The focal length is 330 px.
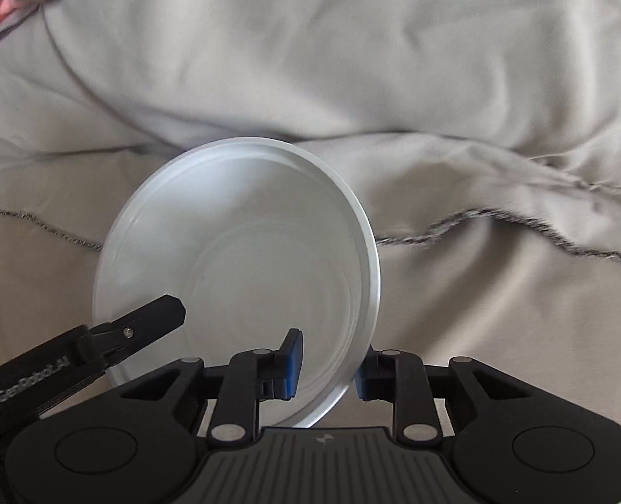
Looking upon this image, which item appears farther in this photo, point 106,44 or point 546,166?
point 546,166

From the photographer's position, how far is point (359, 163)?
287mm

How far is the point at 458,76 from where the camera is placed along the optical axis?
224 millimetres

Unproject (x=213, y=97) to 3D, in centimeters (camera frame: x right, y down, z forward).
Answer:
(-9.3, -14.6, 27.5)

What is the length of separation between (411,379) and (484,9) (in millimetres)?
258

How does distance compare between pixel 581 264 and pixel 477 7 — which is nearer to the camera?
pixel 477 7

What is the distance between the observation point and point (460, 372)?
3.08 inches

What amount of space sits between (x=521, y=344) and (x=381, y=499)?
234 mm

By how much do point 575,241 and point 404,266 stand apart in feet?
0.57

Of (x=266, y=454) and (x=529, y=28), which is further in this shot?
(x=529, y=28)

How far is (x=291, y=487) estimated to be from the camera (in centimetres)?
4.1

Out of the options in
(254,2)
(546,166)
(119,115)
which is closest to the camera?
(254,2)

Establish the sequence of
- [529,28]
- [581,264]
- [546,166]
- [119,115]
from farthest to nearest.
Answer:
[119,115] > [546,166] > [581,264] > [529,28]

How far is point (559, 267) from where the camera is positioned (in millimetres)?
231

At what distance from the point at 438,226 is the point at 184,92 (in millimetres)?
258

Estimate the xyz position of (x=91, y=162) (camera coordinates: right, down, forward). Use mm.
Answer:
(-320, -132, 384)

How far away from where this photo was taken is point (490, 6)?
163 millimetres

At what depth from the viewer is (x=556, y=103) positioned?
0.20 m

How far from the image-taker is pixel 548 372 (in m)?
0.19

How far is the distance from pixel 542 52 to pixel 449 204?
160 millimetres

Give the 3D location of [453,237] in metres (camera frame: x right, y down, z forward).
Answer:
(0.120, -0.013, 0.256)

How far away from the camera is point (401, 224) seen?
26.2cm
